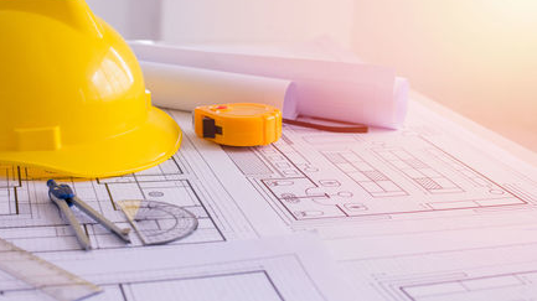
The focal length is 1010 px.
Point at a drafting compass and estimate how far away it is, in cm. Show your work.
Pixel: (72, 200)
Opposite edges: (46, 183), (129, 242)
Apparent size = sqrt((129 - 46)**2 + (242 - 183)**2) = 102 px
Actual size ~ 8.8 cm
Depth = focal length * actual size / apparent size = 1010 * 8.8 / 102 = 87.1 cm
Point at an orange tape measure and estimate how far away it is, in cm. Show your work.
Pixel: (238, 124)
Opposite edges: (195, 122), (280, 125)
Apparent size = sqrt((280 - 195)**2 + (125 - 122)**2) = 85 px
Actual size ~ 8.9 cm
Depth = focal length * actual size / apparent size = 1010 * 8.9 / 85 = 105.8 cm
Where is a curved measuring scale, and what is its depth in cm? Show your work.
Pixel: (158, 221)
Opposite edges: (119, 207), (195, 229)
Apparent size = sqrt((195 - 119)**2 + (229 - 207)**2) = 79 px
Actual size ~ 6.7 cm
Depth = focal length * actual size / apparent size = 1010 * 6.7 / 79 = 85.7 cm
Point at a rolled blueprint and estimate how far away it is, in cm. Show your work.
Pixel: (308, 78)
Opposite edges: (129, 43), (407, 103)
Apparent size = sqrt((407 - 129)**2 + (103 - 43)**2) = 284 px
Actual size ~ 32.8 cm
Depth = focal length * actual size / apparent size = 1010 * 32.8 / 284 = 116.6 cm
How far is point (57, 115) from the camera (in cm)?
95.9
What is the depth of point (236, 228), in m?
0.854
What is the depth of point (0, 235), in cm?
82.4
